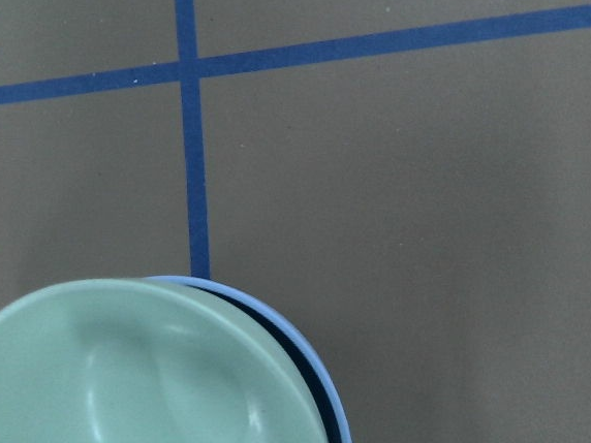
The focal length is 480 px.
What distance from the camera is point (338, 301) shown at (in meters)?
0.226

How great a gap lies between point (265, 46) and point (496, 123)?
114 mm

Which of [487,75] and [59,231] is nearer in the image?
[487,75]

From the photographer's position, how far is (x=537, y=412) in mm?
211

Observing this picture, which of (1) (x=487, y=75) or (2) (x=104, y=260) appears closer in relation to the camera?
(1) (x=487, y=75)

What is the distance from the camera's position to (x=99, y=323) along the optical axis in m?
0.186

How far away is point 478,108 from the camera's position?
218 mm

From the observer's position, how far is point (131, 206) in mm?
243

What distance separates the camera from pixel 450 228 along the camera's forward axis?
0.718 ft

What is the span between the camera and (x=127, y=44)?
9.65 inches

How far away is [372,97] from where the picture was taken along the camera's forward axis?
0.225 meters

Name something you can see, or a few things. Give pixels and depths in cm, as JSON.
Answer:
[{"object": "green bowl", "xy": [130, 394], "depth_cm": 19.4}]

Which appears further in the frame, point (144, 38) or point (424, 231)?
point (144, 38)

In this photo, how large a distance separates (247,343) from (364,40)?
0.491ft

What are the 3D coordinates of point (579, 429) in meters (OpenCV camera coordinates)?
(0.124, 0.091, 0.209)

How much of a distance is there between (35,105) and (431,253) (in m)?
0.218

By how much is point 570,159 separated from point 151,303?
188 millimetres

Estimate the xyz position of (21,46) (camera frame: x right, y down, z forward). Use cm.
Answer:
(-14.9, -9.5, 25.5)
